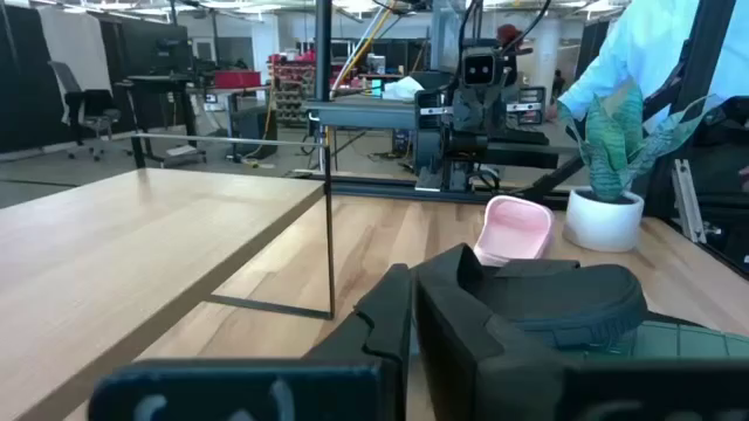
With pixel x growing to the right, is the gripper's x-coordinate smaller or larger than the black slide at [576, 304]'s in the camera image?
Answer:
smaller
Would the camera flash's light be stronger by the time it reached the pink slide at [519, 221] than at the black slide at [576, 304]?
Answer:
no
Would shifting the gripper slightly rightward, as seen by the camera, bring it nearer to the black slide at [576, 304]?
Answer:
yes
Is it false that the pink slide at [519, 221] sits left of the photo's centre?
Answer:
yes
